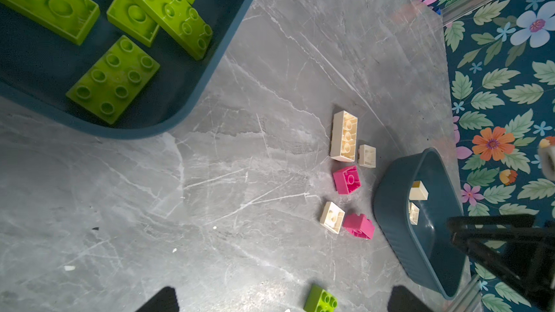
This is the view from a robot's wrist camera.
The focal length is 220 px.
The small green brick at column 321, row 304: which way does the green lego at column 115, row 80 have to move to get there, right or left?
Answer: Right
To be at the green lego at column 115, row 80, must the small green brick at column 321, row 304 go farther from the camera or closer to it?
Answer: Closer
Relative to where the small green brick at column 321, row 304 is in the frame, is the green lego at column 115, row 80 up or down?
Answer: Up
